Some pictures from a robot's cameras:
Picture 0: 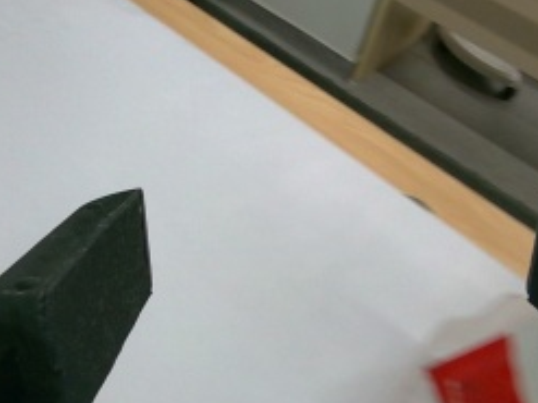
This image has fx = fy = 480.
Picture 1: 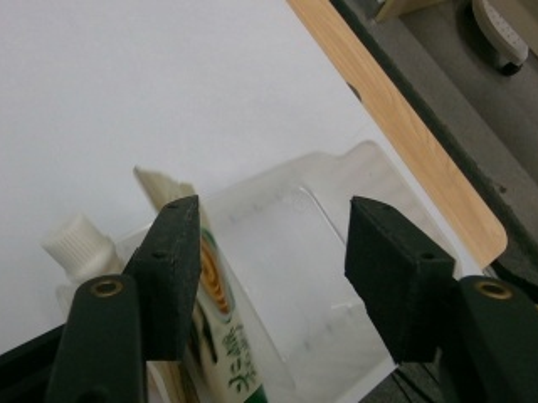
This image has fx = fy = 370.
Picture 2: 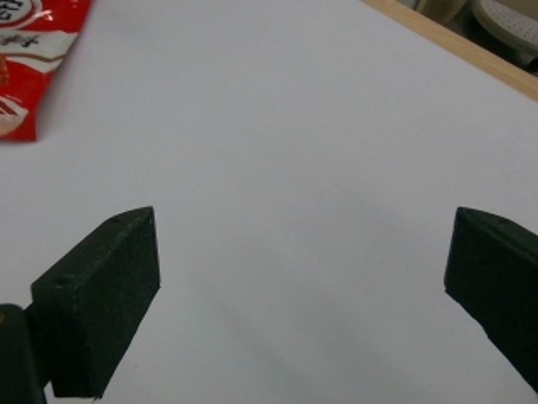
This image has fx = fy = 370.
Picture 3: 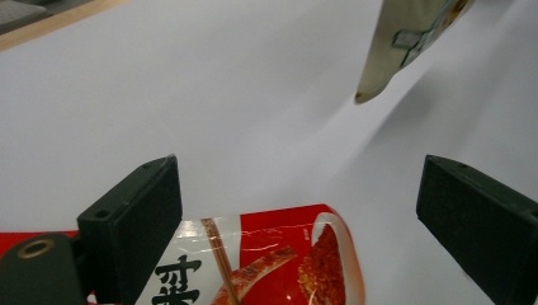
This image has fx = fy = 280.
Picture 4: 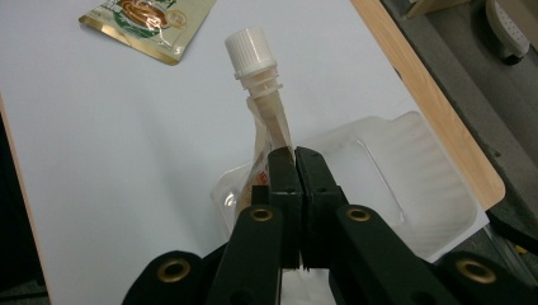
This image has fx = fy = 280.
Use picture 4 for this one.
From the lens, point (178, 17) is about 14.1 inches away.
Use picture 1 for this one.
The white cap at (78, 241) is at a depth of 4.5 inches.
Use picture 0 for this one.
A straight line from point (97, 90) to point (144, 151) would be 3.6 inches long.
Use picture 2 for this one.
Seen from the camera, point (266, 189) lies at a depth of 9.5 inches.
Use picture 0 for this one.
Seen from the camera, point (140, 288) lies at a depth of 3.8 inches.
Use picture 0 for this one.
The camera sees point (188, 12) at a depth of 24.0 inches.
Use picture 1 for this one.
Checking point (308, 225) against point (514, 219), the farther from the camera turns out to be point (514, 219).
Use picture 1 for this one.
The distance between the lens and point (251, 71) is 15.2 inches.
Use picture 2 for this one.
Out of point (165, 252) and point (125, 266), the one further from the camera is point (165, 252).
